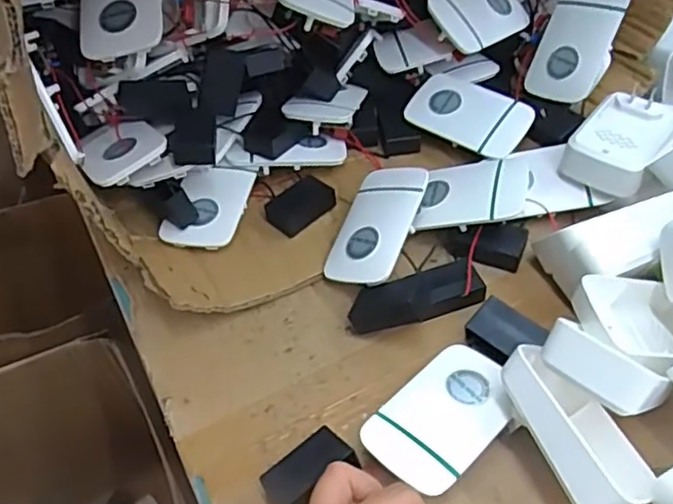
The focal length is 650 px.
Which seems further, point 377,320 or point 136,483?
point 136,483

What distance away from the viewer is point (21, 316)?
124.6cm

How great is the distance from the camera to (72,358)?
35.55 inches

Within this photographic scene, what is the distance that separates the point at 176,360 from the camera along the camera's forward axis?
432 millimetres

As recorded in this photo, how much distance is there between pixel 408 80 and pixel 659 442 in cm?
34.1

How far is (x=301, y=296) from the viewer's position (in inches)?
18.15

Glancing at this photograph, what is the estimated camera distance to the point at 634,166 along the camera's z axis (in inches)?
17.54

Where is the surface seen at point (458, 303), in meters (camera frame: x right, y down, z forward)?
(0.081, 0.034, 0.431)

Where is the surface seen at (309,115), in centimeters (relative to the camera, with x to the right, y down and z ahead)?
(-2.2, -10.8, 51.3)

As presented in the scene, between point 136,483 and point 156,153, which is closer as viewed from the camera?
point 156,153

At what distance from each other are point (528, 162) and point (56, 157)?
32.7cm

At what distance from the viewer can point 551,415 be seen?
1.122ft

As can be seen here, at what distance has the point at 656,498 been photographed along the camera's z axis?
0.311 meters

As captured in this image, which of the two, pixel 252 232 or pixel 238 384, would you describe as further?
pixel 252 232

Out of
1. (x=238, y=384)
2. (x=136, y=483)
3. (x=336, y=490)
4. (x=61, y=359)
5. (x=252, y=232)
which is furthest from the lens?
(x=136, y=483)

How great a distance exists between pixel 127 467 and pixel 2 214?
485 millimetres

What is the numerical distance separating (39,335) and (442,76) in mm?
690

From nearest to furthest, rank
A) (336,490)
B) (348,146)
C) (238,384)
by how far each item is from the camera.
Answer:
(336,490) < (238,384) < (348,146)

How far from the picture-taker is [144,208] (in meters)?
0.522

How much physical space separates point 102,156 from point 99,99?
52 millimetres

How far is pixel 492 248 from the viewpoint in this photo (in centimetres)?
45.8

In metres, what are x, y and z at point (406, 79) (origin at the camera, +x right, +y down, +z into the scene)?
(0.060, -0.148, 0.556)

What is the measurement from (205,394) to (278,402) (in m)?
0.049
